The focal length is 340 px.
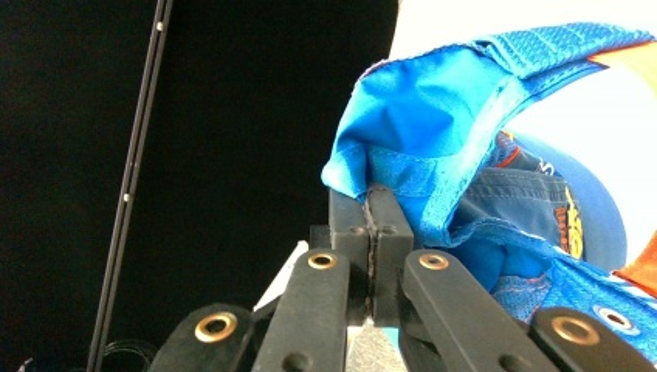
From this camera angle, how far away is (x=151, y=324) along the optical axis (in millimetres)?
1228

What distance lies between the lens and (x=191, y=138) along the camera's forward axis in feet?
3.72

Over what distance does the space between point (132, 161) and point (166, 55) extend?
13.93 inches

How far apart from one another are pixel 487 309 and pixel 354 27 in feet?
4.41

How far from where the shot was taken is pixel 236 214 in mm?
1253

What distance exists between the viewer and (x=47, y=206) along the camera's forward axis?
1.01 metres

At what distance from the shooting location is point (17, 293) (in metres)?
1.03

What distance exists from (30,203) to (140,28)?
0.62 meters

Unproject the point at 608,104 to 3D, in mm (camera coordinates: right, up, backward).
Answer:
(268, 78, -320)

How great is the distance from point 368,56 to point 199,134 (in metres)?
0.69

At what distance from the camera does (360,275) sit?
0.281 ft

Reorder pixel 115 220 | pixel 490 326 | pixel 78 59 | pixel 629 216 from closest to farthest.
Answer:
pixel 490 326 → pixel 629 216 → pixel 78 59 → pixel 115 220

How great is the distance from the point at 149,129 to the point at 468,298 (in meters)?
1.20

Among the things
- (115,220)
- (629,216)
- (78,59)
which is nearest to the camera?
(629,216)

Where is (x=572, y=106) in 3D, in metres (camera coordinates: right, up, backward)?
(0.255, 0.083, -0.348)

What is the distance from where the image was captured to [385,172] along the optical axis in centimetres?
12.6

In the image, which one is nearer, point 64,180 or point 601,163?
point 601,163

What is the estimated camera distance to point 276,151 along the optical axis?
4.113 ft

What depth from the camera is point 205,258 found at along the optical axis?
124.6 cm

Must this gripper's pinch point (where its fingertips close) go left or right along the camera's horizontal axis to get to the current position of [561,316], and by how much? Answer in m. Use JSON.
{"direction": "right", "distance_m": 0.031}

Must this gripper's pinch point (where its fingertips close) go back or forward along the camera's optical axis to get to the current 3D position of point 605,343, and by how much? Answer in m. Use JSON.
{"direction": "back", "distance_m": 0.060}

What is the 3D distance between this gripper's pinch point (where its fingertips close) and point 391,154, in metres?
0.03

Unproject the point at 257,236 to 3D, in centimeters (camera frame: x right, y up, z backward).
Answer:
(-27.0, -19.7, -130.5)

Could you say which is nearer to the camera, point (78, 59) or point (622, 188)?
point (622, 188)

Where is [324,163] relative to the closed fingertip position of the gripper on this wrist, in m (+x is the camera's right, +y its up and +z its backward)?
(-0.022, 0.094, -1.226)

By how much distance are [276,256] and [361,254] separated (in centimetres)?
131.5

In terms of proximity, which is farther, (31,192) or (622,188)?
(31,192)
